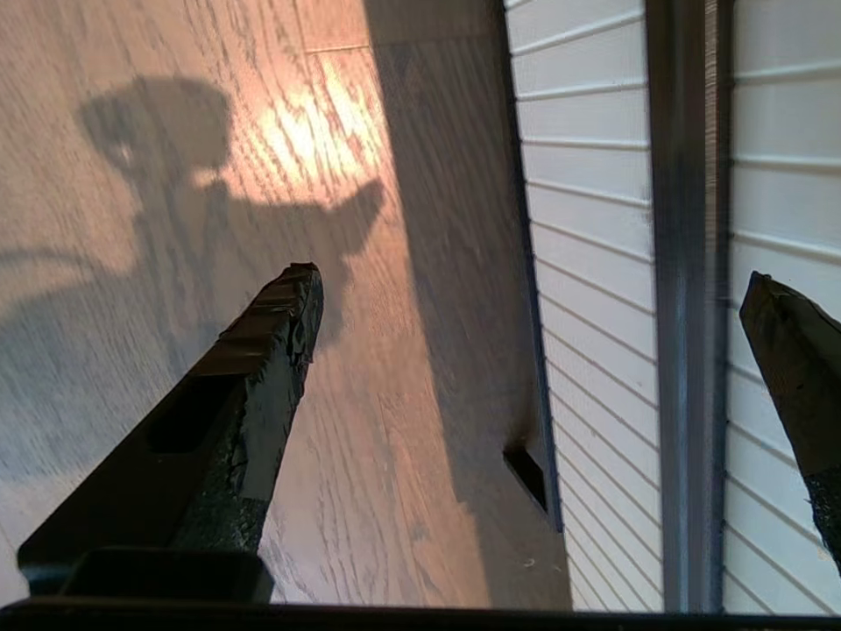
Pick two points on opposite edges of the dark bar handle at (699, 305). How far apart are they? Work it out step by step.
Actual size ≈ 2.5 cm
Endpoints: (655, 305), (730, 305)
Apparent size = 730 - 655 = 75 px
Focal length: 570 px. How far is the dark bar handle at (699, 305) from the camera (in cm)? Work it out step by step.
Distance = focal length × actual size / apparent size = 570 × 2.5 / 75 = 19.0 cm
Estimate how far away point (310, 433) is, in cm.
44.8
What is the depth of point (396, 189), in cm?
41.9
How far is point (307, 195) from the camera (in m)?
0.399
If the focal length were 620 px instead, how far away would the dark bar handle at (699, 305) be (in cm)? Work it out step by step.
Distance = focal length × actual size / apparent size = 620 × 2.5 / 75 = 20.7 cm
